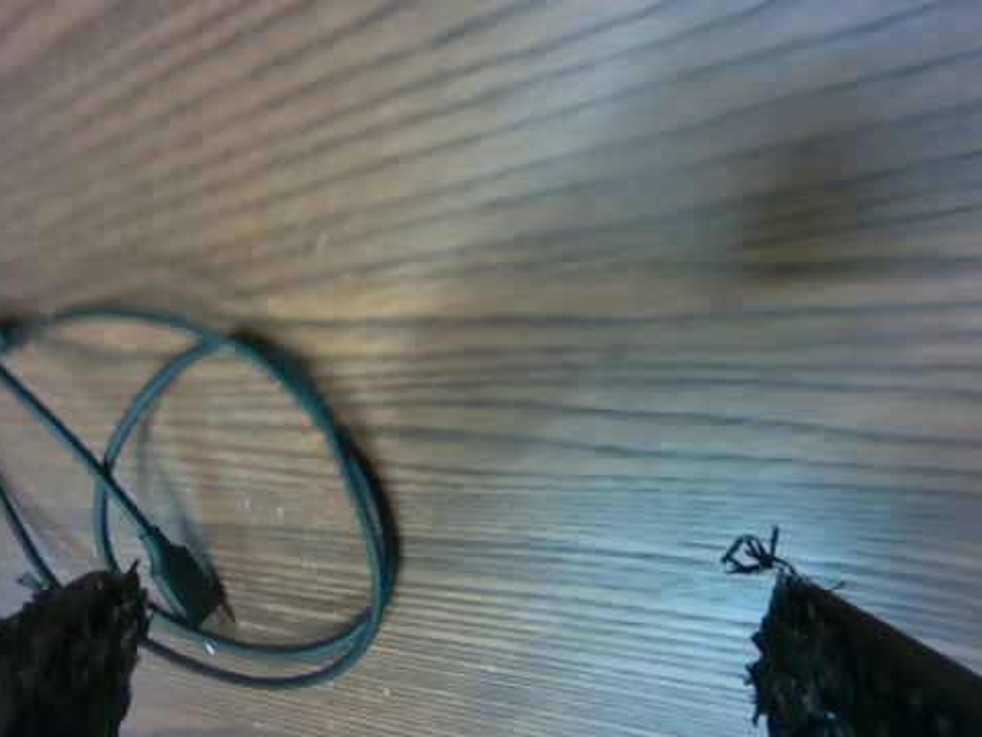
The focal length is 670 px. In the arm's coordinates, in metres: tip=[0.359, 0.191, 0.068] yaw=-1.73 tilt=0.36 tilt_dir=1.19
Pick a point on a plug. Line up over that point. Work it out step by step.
Plug: at (189, 586)
Where the gripper would land: (567, 412)
Error right in the image ~ -0.122 m
Error up in the image ~ -0.080 m
Image right, in the arm's axes = (cos(yaw), sin(yaw)) = (cos(-1.73), sin(-1.73)) = (-0.159, -0.987)
Image up, in the arm's axes = (-sin(yaw), cos(yaw)) = (0.987, -0.159)
Move = error right * image right + error up * image up = -0.122 * (-0.159, -0.987) + (-0.080) * (0.987, -0.159) = (-0.060, 0.133) m
Target = tip + move = (0.359, 0.191) + (-0.060, 0.133) = (0.299, 0.324) m
Length of the move = sqrt((-0.060)**2 + 0.133**2) = 0.146 m
Lined up already (within 0.02 m)? 0.146 >= 0.02, so no
